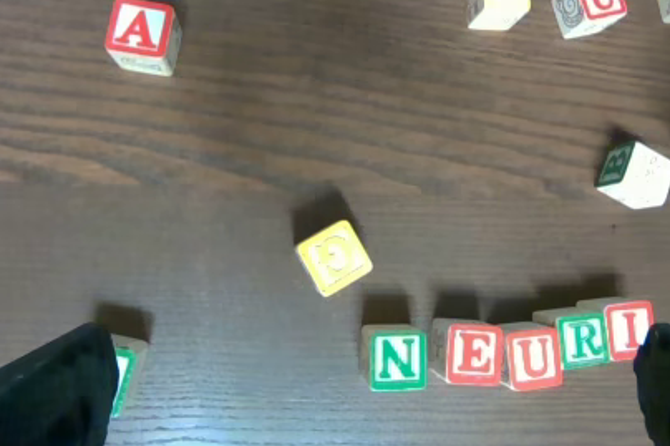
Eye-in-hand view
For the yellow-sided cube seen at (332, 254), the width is 3.1cm.
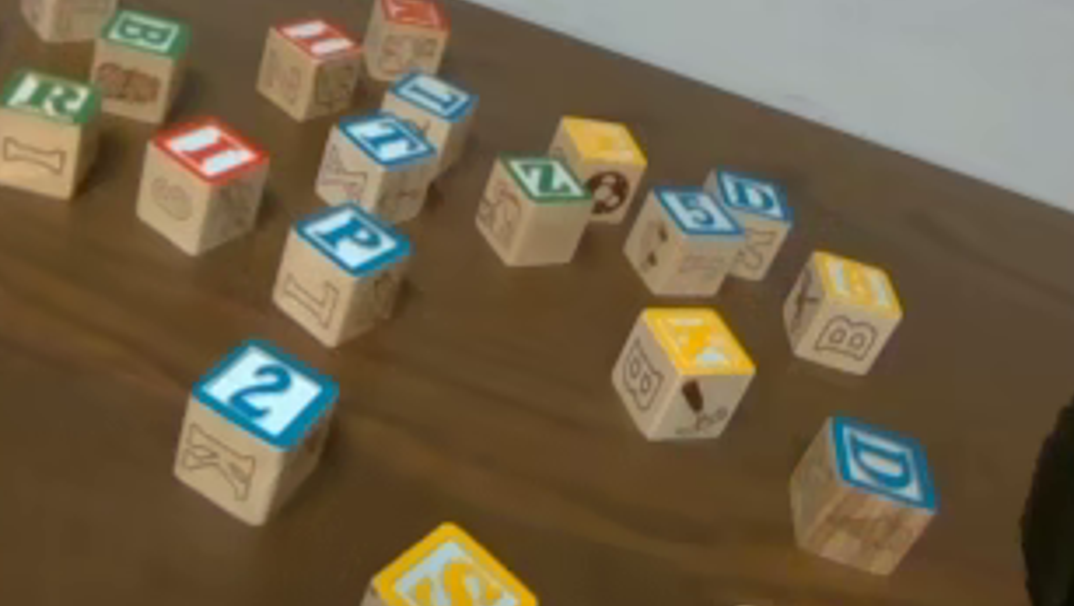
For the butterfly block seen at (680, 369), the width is 4.4cm.
